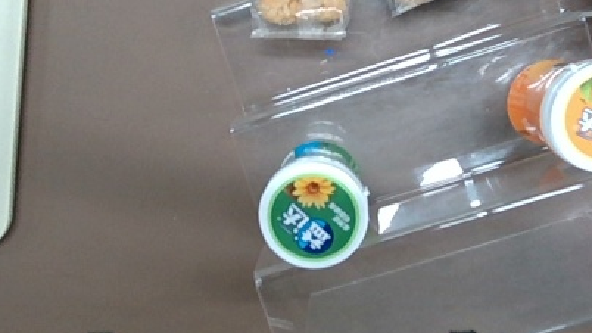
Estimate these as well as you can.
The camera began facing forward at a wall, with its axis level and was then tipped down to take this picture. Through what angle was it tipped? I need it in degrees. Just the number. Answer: 79
